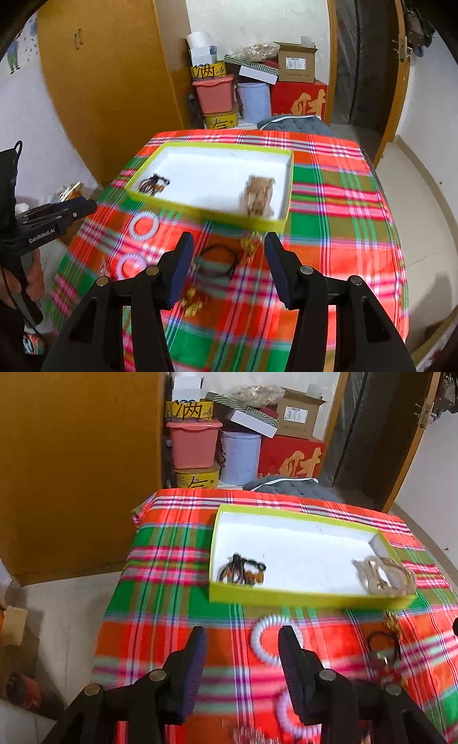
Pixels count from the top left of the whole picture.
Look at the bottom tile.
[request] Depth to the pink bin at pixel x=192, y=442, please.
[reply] 816 mm
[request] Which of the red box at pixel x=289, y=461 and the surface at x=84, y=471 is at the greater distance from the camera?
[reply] the red box at pixel x=289, y=461
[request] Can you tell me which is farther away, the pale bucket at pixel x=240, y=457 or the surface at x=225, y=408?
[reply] the pale bucket at pixel x=240, y=457
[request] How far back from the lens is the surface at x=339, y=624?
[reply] 229 mm
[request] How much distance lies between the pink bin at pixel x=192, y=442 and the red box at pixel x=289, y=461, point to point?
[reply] 562 mm
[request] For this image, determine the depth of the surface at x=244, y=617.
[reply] 230 mm
